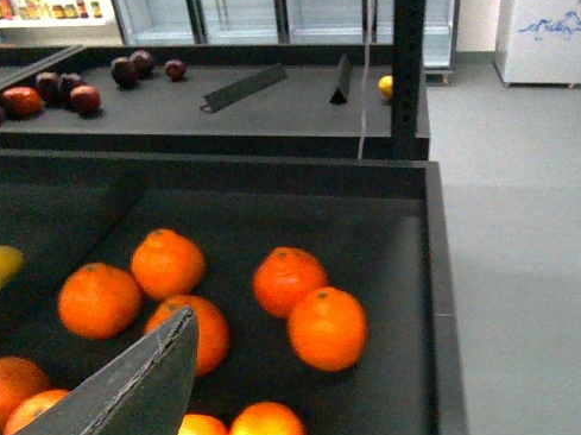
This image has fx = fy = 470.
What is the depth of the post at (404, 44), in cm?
82.7
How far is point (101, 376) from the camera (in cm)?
7.6
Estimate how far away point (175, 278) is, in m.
0.64
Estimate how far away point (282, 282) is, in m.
0.60
